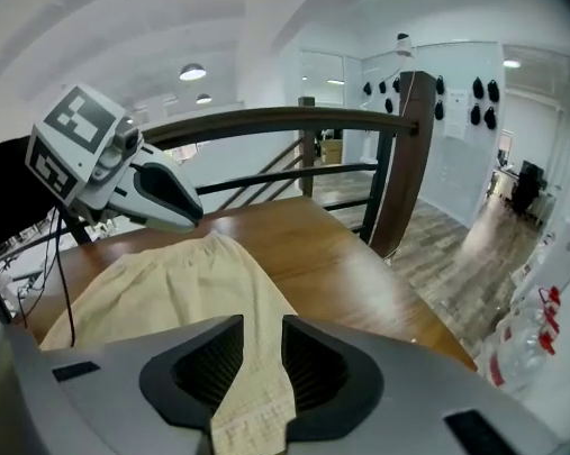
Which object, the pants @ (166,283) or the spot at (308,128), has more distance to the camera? Looks like the spot at (308,128).
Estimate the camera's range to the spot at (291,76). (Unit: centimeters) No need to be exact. Looks like 229 centimeters.
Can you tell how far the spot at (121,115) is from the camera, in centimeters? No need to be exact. That's 10 centimeters.
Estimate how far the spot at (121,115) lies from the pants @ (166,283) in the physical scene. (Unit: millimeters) About 262 millimeters apart.
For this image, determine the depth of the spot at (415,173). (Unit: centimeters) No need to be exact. It's 82 centimeters away.
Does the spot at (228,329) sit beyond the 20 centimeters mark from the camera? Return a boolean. False
